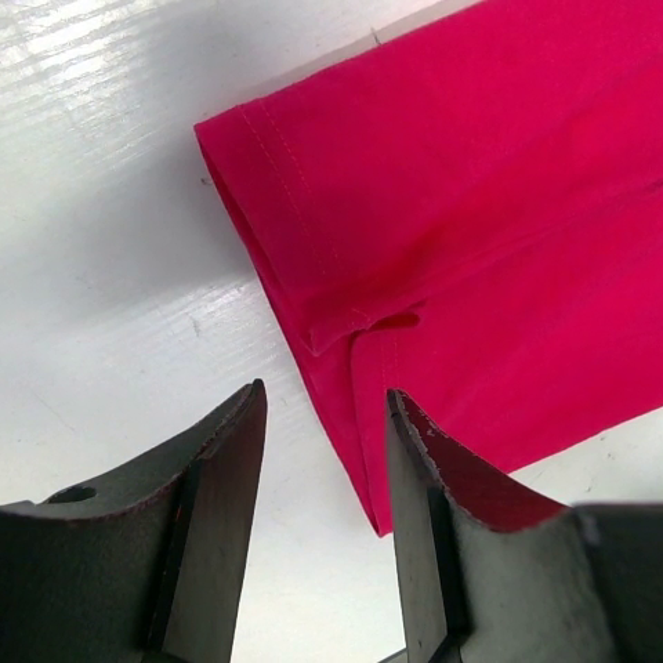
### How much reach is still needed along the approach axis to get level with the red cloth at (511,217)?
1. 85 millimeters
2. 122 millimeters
1

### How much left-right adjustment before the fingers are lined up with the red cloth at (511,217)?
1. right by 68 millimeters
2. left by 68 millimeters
1

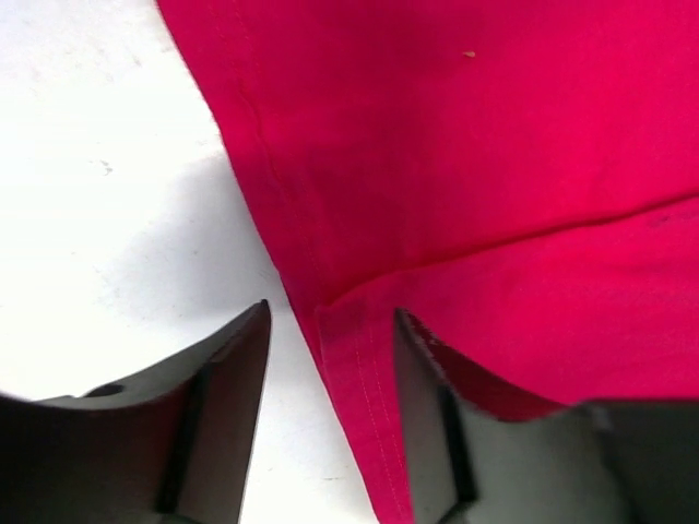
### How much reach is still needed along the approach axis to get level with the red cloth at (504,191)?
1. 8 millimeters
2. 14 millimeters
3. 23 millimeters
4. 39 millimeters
4

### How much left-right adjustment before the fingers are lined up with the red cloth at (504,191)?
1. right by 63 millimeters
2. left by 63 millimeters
1

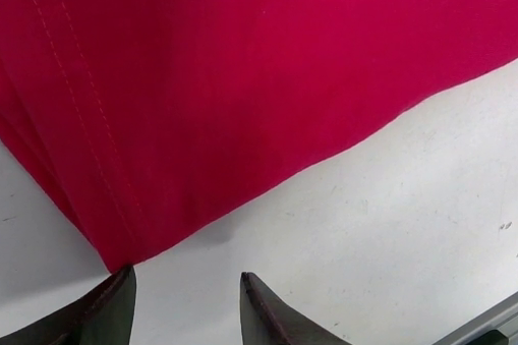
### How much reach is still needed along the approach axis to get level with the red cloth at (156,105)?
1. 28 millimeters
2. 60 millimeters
1

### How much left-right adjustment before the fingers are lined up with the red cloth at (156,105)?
Left by 9 millimeters.

